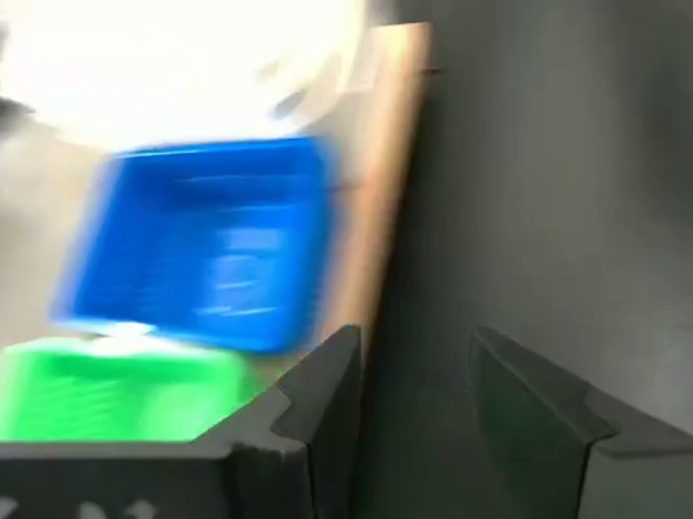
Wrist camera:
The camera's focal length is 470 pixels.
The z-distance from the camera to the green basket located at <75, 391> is 0.29 m.
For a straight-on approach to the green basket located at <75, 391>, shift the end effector 0.20 m left and 0.12 m down.
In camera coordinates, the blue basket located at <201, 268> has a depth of 0.32 m.
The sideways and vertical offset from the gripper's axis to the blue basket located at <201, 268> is 0.13 m left and 0.06 m down.
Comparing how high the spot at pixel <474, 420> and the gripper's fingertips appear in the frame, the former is lower.
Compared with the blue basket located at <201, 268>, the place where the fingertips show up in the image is lower.
